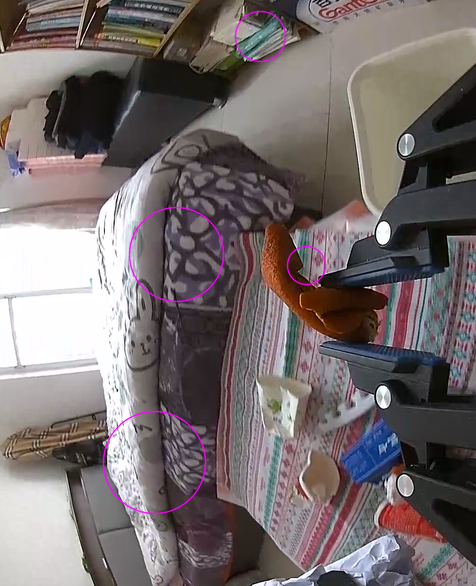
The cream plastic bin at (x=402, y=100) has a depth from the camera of 29 cm.
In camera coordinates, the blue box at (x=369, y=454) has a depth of 24 cm.
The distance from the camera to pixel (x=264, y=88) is 83 cm.
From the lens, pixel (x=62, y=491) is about 163 cm away.
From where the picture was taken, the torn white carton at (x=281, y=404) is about 37 cm away.
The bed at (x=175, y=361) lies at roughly 57 cm from the camera.
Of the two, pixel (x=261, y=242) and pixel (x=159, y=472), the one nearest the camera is pixel (x=261, y=242).
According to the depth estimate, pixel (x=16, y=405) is 199 cm from the camera.
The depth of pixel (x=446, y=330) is 21 cm.
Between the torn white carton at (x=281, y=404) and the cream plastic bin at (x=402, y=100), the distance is 46 cm.
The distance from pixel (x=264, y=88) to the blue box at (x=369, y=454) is 105 cm.
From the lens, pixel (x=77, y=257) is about 223 cm away.
